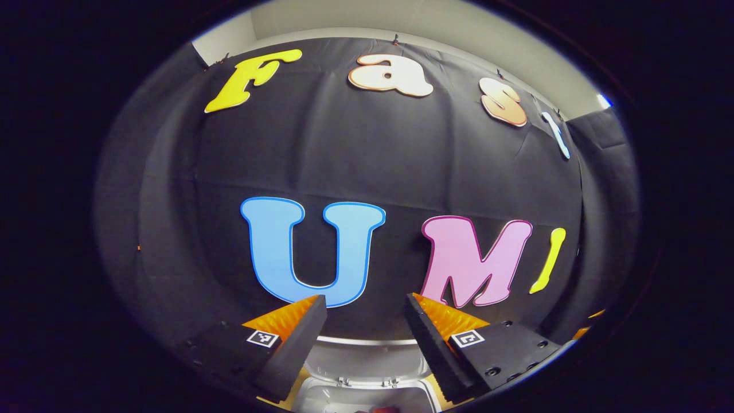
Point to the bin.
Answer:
[367, 398]

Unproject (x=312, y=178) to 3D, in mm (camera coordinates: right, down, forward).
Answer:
(-116, -84, 373)

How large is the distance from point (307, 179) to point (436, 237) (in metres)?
0.32

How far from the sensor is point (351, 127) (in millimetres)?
363

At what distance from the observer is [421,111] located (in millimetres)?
359

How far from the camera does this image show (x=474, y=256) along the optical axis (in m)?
0.39

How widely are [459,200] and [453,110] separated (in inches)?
10.37

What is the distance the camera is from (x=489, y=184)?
1.229 ft

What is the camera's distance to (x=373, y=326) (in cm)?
41.5

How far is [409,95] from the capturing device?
355 millimetres

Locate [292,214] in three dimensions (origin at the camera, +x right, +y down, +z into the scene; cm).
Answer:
(-16.3, 0.4, 37.7)

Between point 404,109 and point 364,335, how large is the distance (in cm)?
68.6

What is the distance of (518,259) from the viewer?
0.39m

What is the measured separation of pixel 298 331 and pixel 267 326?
0.066 ft

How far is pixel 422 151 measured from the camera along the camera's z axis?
0.37 metres

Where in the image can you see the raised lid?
[367,359]
